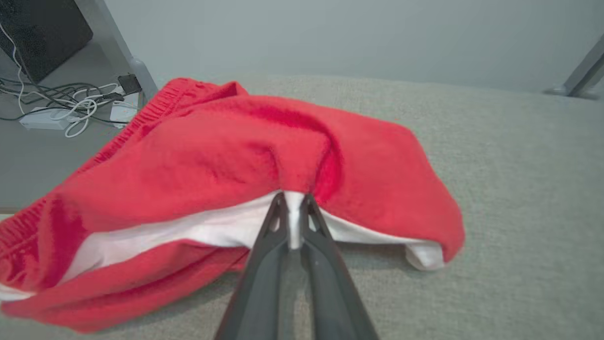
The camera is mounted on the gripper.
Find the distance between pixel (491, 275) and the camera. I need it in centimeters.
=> 11.9
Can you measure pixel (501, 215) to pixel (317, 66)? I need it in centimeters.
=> 46.8
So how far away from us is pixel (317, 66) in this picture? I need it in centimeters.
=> 52.8
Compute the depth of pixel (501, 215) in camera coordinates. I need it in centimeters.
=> 14.2
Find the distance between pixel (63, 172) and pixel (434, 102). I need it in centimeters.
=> 96.9
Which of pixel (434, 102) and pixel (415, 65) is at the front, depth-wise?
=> pixel (434, 102)
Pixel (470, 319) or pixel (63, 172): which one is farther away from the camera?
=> pixel (63, 172)
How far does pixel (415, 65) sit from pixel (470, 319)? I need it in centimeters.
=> 49.7
